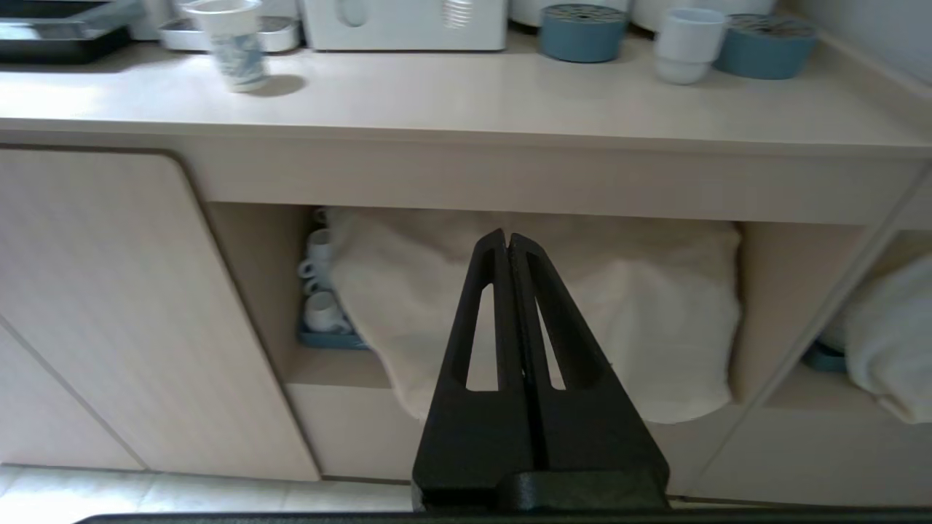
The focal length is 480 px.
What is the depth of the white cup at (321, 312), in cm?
89.3
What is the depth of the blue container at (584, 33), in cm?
65.0
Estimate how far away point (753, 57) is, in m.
0.599
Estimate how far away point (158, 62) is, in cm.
64.4
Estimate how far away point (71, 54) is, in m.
0.621
